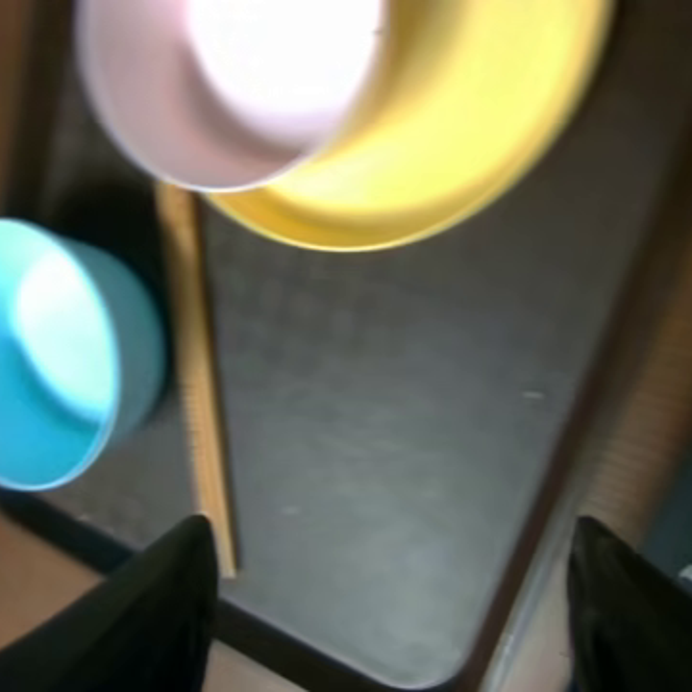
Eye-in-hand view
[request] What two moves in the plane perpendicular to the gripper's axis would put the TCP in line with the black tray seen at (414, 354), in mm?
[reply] right by 11, down by 41
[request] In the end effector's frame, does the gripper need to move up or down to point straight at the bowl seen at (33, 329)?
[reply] down
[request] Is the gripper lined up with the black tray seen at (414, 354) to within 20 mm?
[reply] No.
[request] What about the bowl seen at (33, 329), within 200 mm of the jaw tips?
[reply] No.
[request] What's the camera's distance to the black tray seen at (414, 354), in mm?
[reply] 259
